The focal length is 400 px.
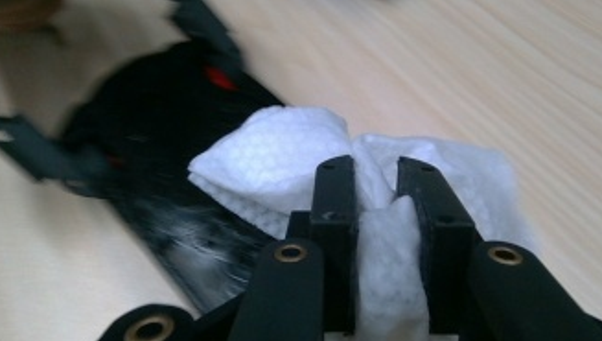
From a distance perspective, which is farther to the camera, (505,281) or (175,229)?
(175,229)

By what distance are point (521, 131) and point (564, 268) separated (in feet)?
0.209

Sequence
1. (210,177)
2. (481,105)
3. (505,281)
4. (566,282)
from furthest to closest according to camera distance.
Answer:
(481,105) → (566,282) → (210,177) → (505,281)

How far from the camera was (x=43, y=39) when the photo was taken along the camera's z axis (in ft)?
0.728

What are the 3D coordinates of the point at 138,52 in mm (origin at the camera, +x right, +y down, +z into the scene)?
(-84, -62, 214)

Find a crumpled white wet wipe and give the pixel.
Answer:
(313, 168)

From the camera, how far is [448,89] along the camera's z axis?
190 mm

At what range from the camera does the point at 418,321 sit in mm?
75

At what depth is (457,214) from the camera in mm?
73

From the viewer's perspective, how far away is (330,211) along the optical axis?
75mm

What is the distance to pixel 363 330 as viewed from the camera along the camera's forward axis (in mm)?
77

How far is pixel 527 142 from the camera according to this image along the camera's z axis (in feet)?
0.560

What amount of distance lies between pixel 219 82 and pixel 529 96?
14.5 cm

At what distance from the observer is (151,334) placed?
0.059m

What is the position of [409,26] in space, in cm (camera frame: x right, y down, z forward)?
(6.1, -8.0, 21.7)

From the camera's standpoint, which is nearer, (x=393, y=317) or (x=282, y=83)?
(x=393, y=317)

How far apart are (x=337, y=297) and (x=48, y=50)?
21.6 cm

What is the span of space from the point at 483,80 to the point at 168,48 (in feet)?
0.484
